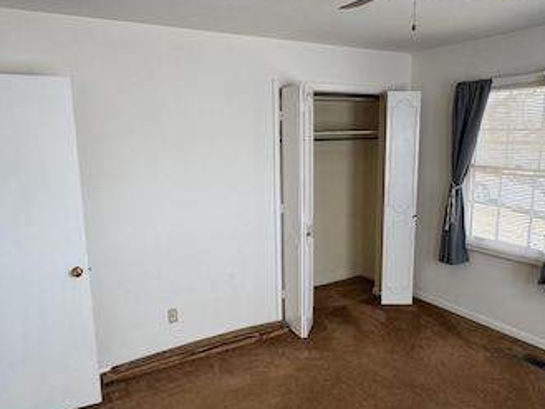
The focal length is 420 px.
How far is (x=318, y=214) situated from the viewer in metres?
4.42

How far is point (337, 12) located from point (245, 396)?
246 cm

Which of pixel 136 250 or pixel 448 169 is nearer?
pixel 136 250

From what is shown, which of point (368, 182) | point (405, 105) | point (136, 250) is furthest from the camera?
point (368, 182)

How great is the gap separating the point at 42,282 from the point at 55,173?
64cm

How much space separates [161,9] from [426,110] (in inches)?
100

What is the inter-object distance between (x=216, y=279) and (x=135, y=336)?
2.31ft

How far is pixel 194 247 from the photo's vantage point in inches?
124

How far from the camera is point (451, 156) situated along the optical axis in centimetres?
366

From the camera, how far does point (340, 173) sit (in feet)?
14.6

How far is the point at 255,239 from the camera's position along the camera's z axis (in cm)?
340

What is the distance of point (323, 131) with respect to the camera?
4174 mm

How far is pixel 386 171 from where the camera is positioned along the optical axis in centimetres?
372

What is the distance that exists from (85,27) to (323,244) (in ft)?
9.70

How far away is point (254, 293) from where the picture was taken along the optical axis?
345 centimetres

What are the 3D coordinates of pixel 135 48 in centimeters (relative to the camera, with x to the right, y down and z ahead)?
(-88, -101, 277)

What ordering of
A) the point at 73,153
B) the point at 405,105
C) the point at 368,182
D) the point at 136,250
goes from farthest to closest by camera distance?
the point at 368,182, the point at 405,105, the point at 136,250, the point at 73,153

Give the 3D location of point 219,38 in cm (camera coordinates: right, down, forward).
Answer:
(-37, -118, 304)

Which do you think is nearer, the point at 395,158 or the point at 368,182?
the point at 395,158

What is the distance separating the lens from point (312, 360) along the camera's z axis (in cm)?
304

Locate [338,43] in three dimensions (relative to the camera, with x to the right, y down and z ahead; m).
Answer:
(0.57, -1.34, 3.48)

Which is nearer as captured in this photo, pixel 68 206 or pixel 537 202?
pixel 68 206

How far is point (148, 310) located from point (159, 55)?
1.77 metres
